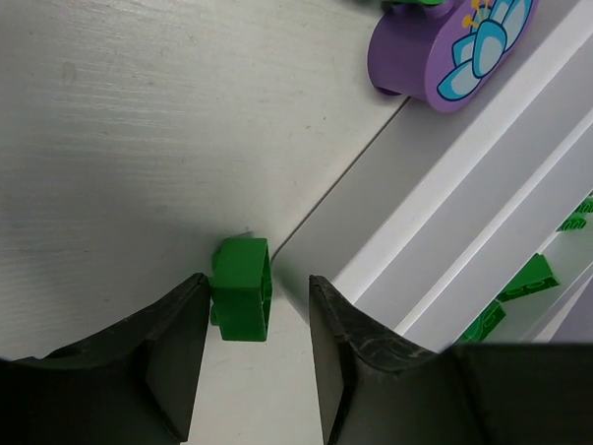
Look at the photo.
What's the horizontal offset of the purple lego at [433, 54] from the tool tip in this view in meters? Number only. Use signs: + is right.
0.063
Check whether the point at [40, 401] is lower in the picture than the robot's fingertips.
yes
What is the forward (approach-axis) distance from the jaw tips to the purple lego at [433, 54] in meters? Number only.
0.057
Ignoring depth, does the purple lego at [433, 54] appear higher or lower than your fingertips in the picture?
higher
